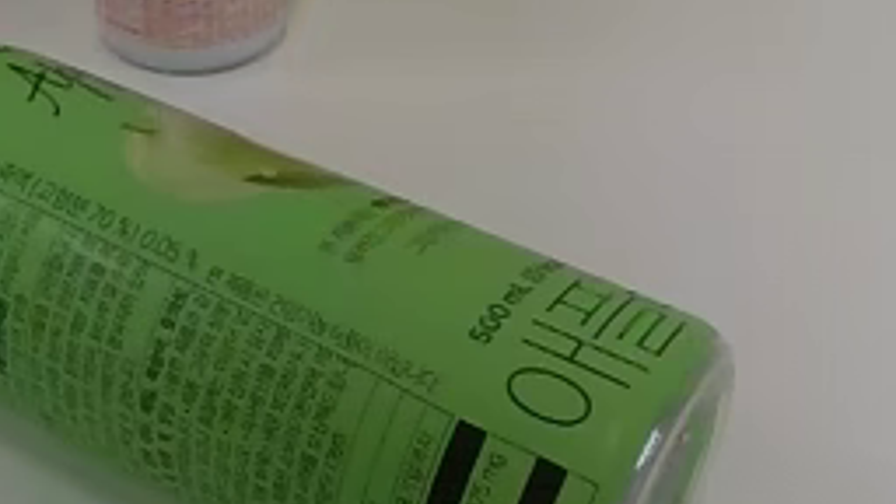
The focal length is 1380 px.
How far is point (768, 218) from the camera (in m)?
0.340
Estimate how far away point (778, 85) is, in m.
0.390
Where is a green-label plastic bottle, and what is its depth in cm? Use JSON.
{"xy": [509, 456], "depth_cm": 19.7}
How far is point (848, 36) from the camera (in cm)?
41.5
